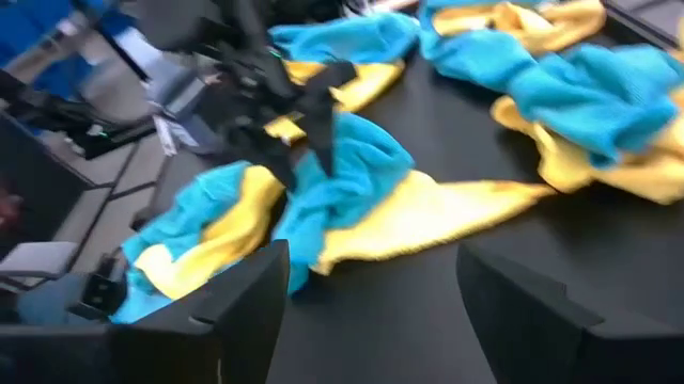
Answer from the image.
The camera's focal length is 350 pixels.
<question>What's the range from the camera to pixel (204, 190) (inches)?</question>
<answer>about 17.4 inches</answer>
<question>Of the two, pixel (495, 99) and pixel (29, 68), which is closest to the camera?</question>
<answer>pixel (495, 99)</answer>
<question>How far apart, point to point, are pixel (366, 169) and pixel (419, 78) (inches)?</question>
<answer>about 9.3 inches</answer>
<question>Which of these two is further from the camera: pixel (48, 187), pixel (366, 169)?</question>
<answer>pixel (48, 187)</answer>
<question>I want to know how far pixel (419, 78) is from the camera. [inches]</question>
<answer>about 21.0 inches</answer>
<question>Can you tell how far pixel (413, 108) is from the camera (inches)?</question>
<answer>about 19.4 inches</answer>
